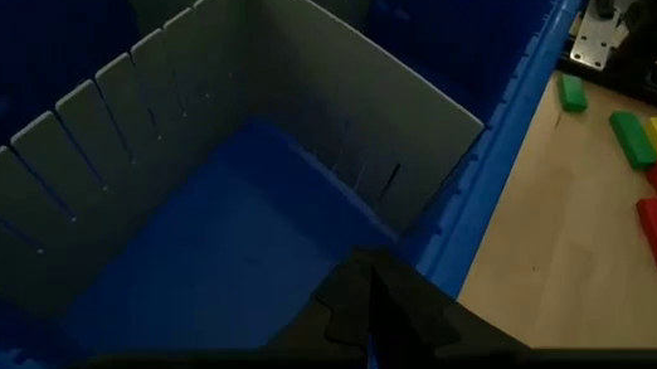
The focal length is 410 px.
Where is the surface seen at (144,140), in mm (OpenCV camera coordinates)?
(-154, -37, 341)

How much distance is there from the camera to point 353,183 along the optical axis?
45.4cm

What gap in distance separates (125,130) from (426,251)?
0.24 m

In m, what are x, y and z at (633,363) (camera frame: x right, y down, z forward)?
(0.027, 0.016, 0.035)

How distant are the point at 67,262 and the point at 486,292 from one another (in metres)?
0.39

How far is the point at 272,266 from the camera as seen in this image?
1.336 ft

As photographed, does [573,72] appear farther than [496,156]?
Yes

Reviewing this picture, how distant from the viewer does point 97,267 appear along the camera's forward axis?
37.0cm

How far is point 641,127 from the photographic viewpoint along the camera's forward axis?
0.55m

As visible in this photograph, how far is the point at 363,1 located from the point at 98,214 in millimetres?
417

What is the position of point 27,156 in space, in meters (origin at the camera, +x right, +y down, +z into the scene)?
(-0.182, -0.017, 0.244)

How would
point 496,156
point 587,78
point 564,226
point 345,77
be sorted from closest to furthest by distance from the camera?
point 496,156 → point 345,77 → point 564,226 → point 587,78

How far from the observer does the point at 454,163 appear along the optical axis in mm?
325

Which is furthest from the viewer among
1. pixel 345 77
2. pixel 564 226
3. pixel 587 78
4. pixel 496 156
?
pixel 587 78

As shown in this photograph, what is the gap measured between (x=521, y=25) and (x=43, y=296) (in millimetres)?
537

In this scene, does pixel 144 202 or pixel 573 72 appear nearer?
pixel 144 202

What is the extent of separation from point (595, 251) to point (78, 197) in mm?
515

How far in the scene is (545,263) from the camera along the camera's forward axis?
440 mm

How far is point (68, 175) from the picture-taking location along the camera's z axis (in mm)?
282

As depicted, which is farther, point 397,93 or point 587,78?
point 587,78

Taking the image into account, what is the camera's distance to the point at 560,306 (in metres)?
0.41

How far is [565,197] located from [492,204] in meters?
0.32

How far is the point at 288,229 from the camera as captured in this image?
43.1 centimetres
